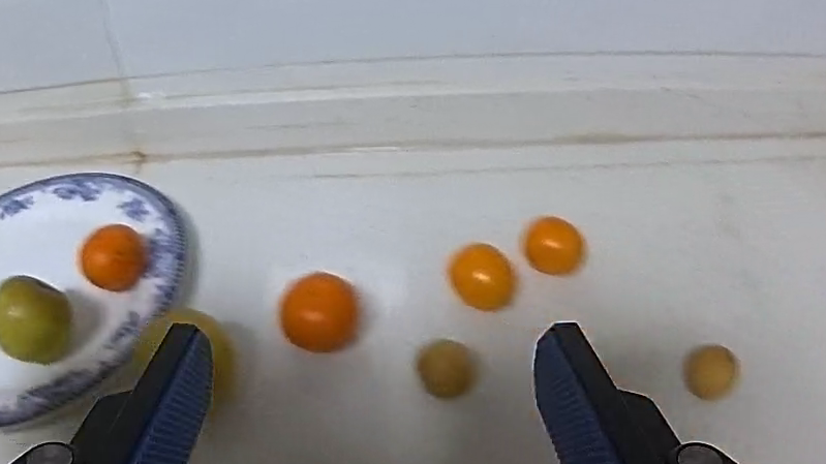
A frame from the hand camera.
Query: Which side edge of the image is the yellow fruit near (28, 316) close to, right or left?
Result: left
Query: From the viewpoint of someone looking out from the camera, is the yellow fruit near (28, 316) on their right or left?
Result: left
